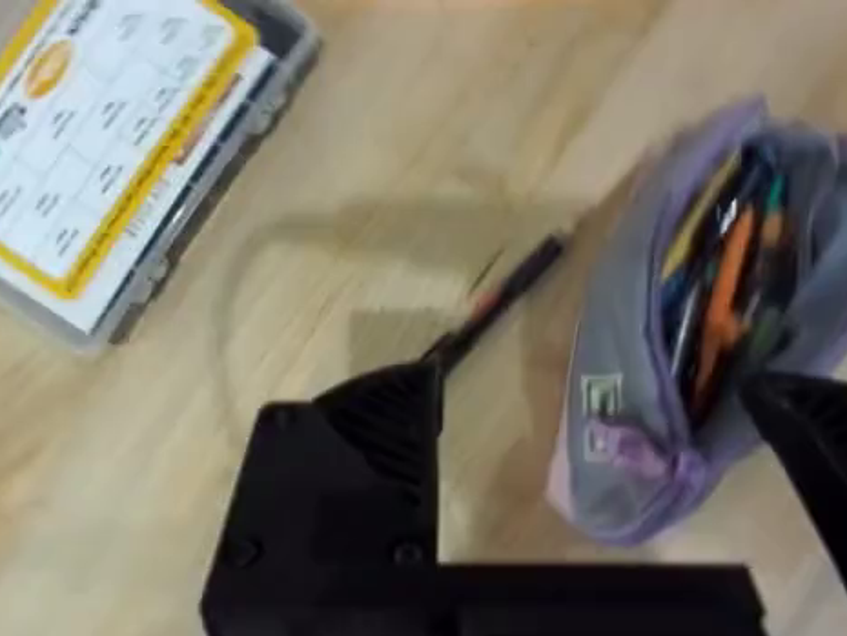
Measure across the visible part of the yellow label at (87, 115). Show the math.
Actual size ≈ 9.3 cm
Edge pixels: (2, 54), (163, 170)
Size in the image = √((163 - 2)² + (170 - 54)²) = 198 px
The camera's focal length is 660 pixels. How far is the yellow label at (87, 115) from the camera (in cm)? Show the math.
Distance from the camera = focal length × actual size / size in the image = 660 × 9.3 / 198 = 31.0 cm
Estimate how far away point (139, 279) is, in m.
0.322
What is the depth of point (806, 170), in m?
0.312
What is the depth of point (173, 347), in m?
0.353
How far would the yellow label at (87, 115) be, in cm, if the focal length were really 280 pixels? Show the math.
Distance from the camera = focal length × actual size / size in the image = 280 × 9.3 / 198 = 13.2 cm
